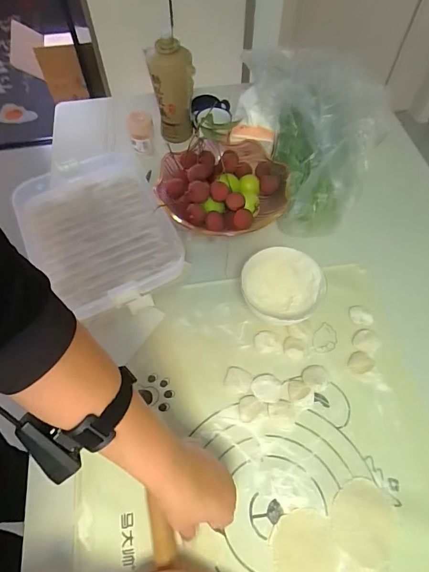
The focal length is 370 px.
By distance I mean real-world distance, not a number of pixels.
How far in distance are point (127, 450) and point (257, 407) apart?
9.04 inches

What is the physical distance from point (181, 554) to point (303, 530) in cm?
15.0

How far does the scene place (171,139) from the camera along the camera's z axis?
79.7cm

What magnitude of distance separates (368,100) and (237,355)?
0.490 m

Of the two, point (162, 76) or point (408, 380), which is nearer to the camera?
point (408, 380)

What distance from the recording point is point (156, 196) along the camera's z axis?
66.2 centimetres

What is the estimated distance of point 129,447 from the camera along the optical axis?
0.348 metres

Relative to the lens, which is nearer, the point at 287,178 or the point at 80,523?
the point at 80,523

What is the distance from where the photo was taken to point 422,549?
450mm

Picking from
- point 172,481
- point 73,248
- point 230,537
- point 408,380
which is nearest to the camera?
point 172,481

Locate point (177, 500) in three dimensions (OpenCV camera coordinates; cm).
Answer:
(-3.6, 21.3, 37.1)

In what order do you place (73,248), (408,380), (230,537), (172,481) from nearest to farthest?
1. (172,481)
2. (230,537)
3. (408,380)
4. (73,248)

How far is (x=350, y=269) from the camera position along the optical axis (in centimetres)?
64.5

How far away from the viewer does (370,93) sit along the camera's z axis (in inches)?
25.17

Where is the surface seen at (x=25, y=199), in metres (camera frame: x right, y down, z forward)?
(-0.344, -0.158, 0.678)

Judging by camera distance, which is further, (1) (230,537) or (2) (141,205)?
(2) (141,205)

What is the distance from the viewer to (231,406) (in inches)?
21.06

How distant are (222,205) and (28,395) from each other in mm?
445

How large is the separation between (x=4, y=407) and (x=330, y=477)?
40.1cm

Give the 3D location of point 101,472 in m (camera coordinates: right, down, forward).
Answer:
(-0.150, 0.247, 0.493)

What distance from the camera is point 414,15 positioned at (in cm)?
155.5

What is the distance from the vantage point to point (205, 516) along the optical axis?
1.273 feet

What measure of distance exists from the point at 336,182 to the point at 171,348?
0.393 m
